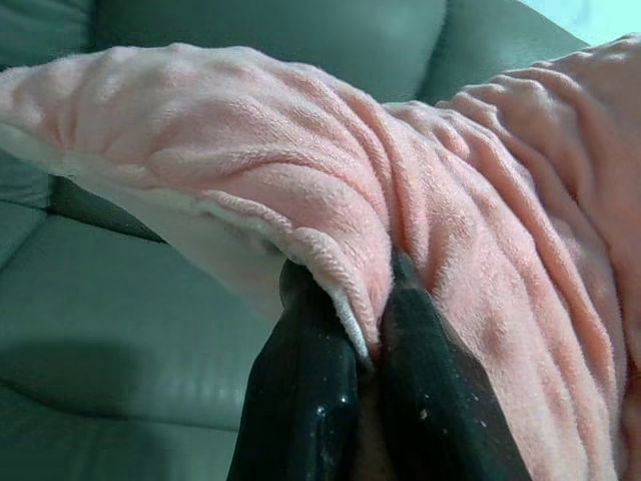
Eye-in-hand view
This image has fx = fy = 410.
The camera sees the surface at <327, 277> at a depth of 0.065 metres.
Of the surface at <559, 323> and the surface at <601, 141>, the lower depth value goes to the surface at <559, 323>.
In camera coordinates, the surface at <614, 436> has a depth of 0.112 metres.
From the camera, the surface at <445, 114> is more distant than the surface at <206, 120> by 0.066 metres.
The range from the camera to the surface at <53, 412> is 0.408 metres.
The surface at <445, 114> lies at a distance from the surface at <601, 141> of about 0.058 metres.
